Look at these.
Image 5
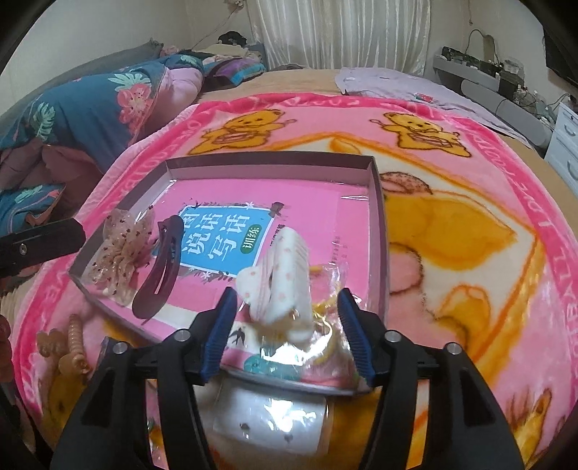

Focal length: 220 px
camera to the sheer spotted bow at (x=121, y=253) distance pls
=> It's roughly 185 mm from the lens.
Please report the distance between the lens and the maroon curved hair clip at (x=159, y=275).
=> 169 mm, roughly.
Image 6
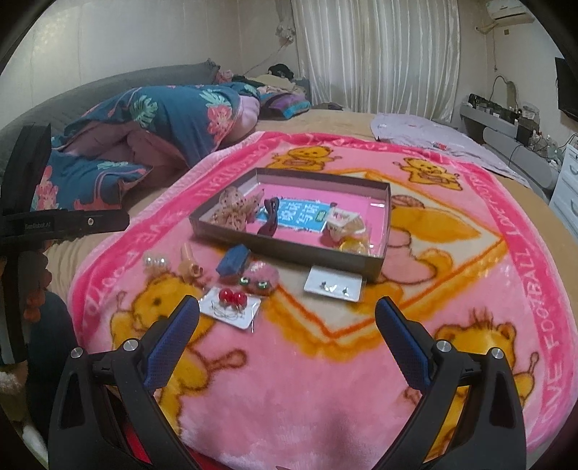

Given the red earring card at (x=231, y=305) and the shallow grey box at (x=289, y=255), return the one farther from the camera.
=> Farther: the shallow grey box
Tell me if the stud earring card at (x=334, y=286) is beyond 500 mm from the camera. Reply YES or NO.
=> NO
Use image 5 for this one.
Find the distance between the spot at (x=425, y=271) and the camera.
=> It's about 162 mm away.
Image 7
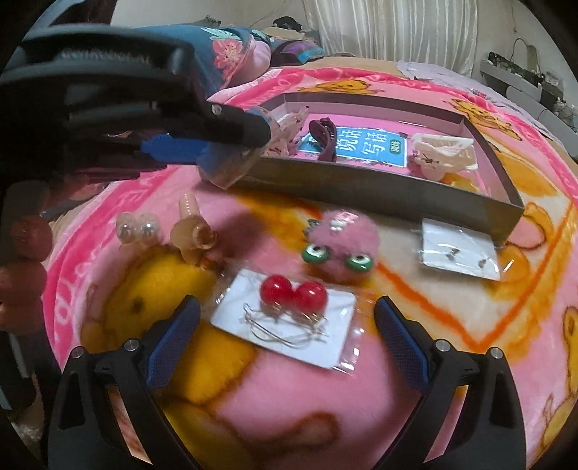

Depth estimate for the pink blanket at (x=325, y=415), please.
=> That's 74 mm.
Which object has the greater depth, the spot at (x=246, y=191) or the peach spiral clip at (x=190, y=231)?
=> It would be the spot at (x=246, y=191).
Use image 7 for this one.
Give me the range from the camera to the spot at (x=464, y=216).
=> 118 mm from the camera.
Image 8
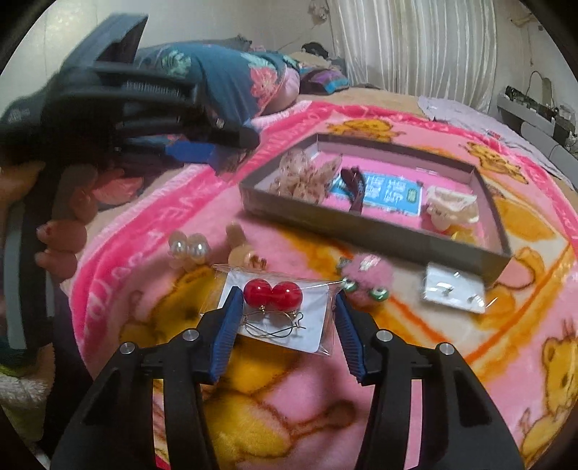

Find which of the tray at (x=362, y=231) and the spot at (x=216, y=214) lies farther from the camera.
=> The more distant is the spot at (x=216, y=214).
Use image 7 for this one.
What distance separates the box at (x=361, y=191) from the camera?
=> Around 147 mm.
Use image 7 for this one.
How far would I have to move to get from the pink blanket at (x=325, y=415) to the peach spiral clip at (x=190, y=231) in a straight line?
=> approx 138 mm
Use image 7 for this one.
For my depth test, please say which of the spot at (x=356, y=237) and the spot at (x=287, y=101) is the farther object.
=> The spot at (x=287, y=101).
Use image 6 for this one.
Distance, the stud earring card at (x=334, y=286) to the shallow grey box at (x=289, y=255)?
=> Somewhere around 72 mm.
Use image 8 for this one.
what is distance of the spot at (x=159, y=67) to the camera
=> Somewhere near 343 mm.
